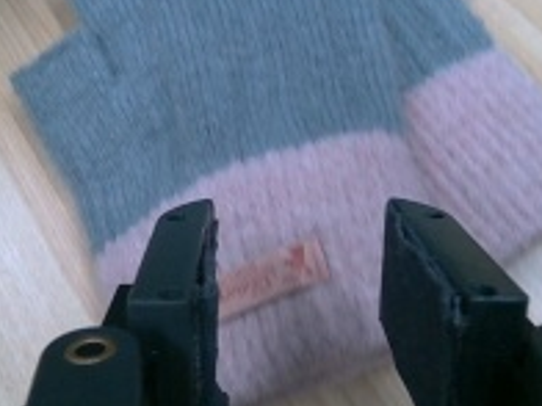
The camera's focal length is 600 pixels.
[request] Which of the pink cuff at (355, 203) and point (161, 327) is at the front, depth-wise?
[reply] point (161, 327)
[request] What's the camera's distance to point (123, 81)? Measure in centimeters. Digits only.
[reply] 16.7
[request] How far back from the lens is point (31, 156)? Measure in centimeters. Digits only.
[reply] 17.5
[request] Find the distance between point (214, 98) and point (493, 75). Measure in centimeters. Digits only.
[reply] 7.8
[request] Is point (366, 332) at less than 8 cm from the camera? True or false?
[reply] False.
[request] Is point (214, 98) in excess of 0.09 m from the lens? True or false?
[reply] True.
